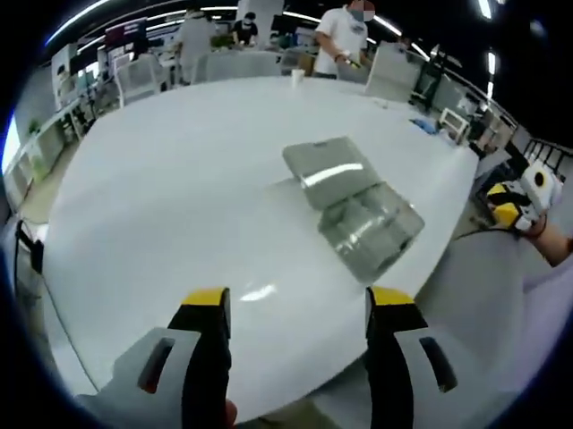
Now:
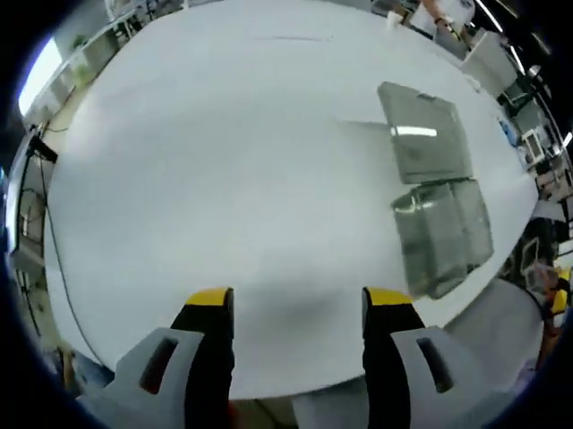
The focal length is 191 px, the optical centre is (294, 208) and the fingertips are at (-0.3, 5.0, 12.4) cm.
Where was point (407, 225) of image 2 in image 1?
[336, 238]
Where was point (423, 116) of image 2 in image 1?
[323, 159]
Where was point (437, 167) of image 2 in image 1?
[347, 191]
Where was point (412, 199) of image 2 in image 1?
[329, 219]
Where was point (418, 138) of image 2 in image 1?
[324, 180]
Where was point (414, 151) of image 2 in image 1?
[322, 189]
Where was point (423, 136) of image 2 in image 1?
[328, 176]
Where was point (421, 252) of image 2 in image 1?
[352, 251]
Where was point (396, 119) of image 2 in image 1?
[300, 172]
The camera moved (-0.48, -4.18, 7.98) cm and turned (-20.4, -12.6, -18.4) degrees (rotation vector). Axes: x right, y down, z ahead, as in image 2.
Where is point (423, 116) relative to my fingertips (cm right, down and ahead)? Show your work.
In image 1: (323, 159)
Lens distortion: too large to triangulate
Depth by eye ≈ 17.3 cm
Right of the camera ≈ 15.7 cm
Down from the camera ≈ -11.2 cm
Offset = (right, down, depth) − fingertips = (15.7, -11.2, 17.3) − (-0.3, 5.0, 12.4) = (16.0, -16.2, 4.9) cm
Between the fingers? no
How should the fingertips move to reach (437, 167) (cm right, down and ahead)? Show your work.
In image 1: (347, 191)
Lens distortion: too large to triangulate
Depth by eye ≈ 17.7 cm
Right of the camera ≈ 17.1 cm
Down from the camera ≈ -4.9 cm
Offset = (right, down, depth) − fingertips = (17.1, -4.9, 17.7) − (-0.3, 5.0, 12.4) = (17.4, -9.9, 5.3) cm
Between the fingers? no
